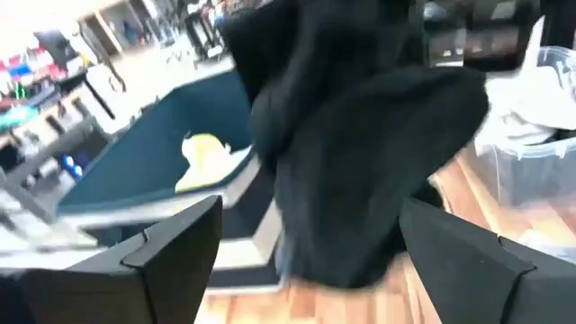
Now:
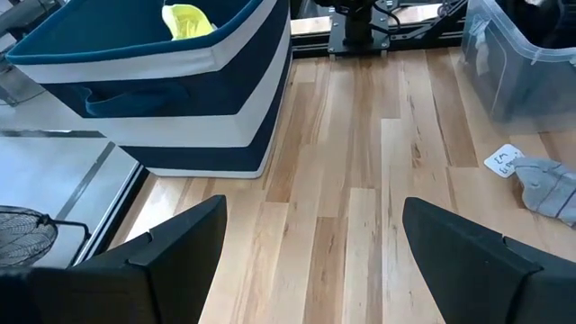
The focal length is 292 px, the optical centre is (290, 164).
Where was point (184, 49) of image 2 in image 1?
[199, 189]
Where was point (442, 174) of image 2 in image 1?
hidden
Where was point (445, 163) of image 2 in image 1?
hidden
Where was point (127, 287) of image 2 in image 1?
on the gripper
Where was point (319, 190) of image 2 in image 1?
[340, 300]
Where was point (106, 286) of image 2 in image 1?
on the gripper
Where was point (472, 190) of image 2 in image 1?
hidden
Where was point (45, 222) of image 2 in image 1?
out of view
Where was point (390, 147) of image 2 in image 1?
hidden
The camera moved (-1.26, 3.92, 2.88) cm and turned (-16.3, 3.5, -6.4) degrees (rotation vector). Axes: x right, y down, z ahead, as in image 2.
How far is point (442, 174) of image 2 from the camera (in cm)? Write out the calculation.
Match in image 1: hidden, so can't triangulate
Estimated depth ≈ 43.2 cm
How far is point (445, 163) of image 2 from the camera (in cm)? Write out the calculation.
Match in image 1: hidden, so can't triangulate
Estimated depth ≈ 44.5 cm
